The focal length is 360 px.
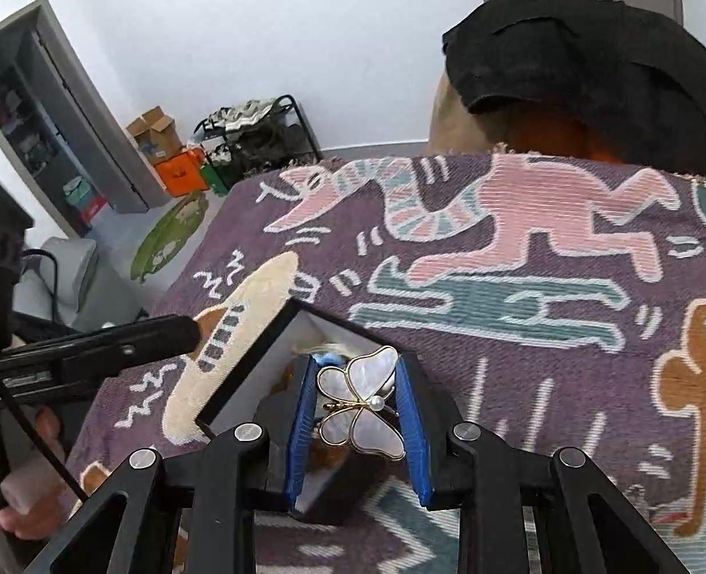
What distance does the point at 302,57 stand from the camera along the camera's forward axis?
4.773 feet

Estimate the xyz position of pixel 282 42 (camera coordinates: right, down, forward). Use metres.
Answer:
(-0.346, -1.183, 1.407)

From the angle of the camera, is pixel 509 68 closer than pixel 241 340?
No

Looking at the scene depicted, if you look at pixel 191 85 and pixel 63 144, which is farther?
pixel 63 144

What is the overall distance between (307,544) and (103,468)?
235mm

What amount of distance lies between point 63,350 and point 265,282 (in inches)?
10.42

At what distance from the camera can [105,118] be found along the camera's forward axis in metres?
1.85

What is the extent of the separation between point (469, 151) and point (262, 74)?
1572mm

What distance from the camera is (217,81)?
1.69m

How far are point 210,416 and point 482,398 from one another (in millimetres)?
184

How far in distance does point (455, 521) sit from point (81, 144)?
3243mm

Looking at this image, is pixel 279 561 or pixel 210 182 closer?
pixel 279 561

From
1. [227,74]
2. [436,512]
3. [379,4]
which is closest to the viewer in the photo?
[436,512]

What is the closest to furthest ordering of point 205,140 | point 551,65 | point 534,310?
point 534,310 < point 551,65 < point 205,140

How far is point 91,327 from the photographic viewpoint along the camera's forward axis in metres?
1.20

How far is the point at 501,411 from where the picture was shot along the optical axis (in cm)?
20.9

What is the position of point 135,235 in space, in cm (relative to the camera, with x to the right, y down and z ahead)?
(-166.1, -37.7, 232.8)

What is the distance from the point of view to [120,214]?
278.5 cm

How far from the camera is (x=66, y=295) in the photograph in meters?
1.15

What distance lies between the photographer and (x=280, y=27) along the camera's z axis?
4.403 feet

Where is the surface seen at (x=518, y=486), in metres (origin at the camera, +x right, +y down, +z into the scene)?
(0.034, 0.042, 0.060)

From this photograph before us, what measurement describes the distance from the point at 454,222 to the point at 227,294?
0.814 feet

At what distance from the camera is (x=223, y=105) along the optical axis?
1820 millimetres
